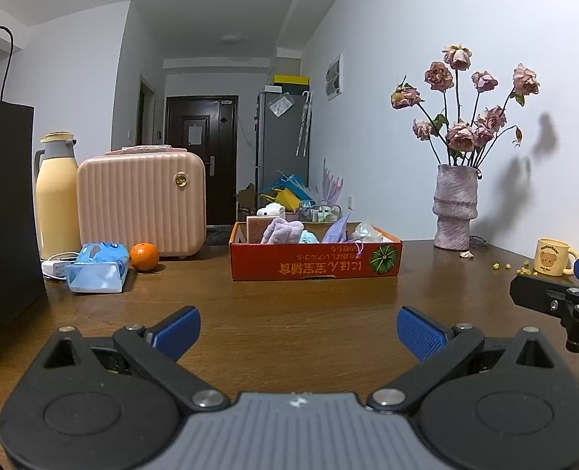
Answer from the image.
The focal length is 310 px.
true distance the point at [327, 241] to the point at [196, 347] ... 14.5 inches
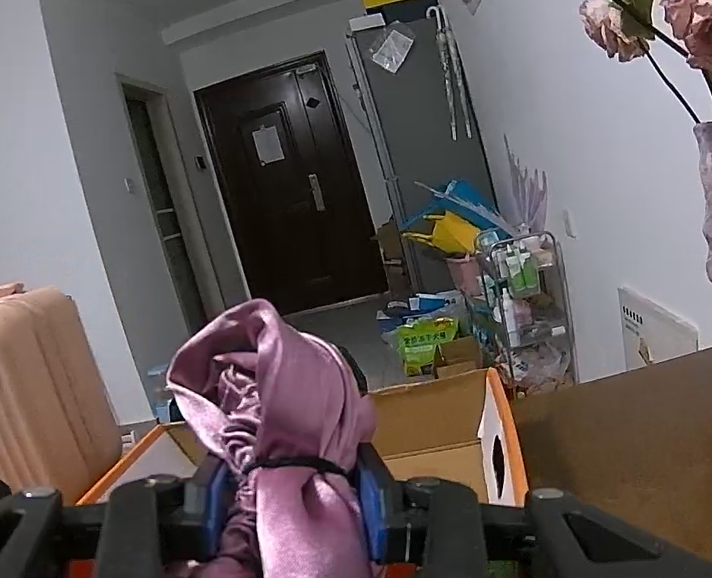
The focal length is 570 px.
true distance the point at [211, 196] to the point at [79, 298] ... 81.6 inches
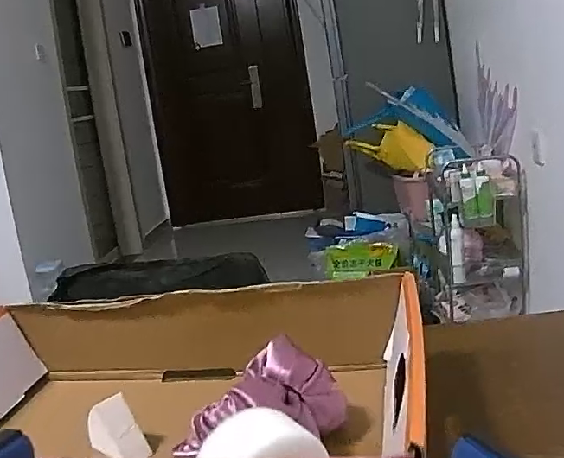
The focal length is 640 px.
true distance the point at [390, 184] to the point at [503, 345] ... 96.9 inches
